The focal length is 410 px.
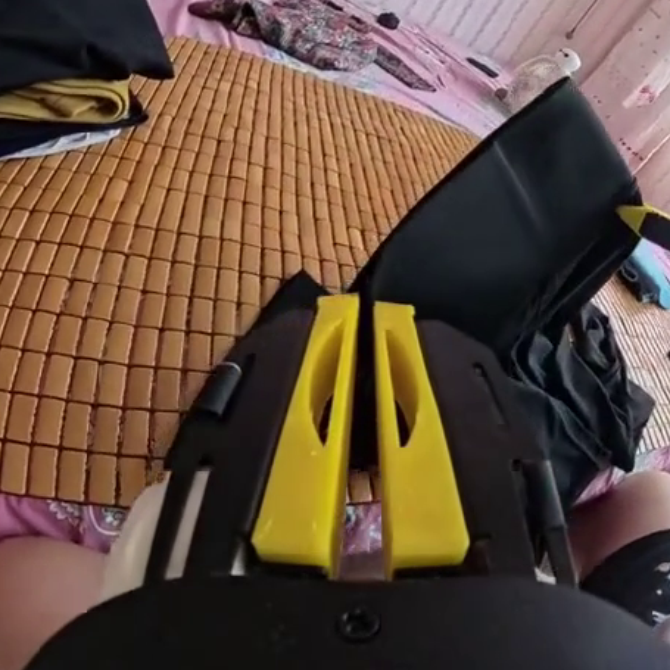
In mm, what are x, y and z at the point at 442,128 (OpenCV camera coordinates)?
(276, -536, 970)

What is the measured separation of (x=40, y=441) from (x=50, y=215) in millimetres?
262

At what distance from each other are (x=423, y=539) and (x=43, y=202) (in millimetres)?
539

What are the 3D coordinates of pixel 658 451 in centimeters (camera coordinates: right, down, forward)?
(59.7, 23.4, 61.2)

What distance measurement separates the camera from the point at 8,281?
35.3 centimetres

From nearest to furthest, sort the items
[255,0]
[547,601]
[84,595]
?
[547,601] → [84,595] → [255,0]

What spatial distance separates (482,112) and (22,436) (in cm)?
143.8

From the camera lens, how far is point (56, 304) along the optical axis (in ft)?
1.203

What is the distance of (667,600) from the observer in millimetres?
315

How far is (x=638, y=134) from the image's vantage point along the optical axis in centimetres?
167.0

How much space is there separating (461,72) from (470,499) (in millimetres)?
1770

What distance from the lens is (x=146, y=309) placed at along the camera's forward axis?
407 mm

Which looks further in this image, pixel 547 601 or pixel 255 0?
pixel 255 0

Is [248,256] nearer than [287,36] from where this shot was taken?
Yes

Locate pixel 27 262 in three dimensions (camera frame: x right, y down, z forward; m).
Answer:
(-0.333, -0.069, 0.374)

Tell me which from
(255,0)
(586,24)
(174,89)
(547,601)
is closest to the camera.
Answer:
(547,601)

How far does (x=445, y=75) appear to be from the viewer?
1.281 meters

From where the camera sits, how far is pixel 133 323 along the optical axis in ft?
1.291

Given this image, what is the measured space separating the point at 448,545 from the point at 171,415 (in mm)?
348

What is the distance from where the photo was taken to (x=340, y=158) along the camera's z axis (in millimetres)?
697

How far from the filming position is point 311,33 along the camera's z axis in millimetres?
923

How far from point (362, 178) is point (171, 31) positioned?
0.599 meters

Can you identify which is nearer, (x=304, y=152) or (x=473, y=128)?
(x=304, y=152)
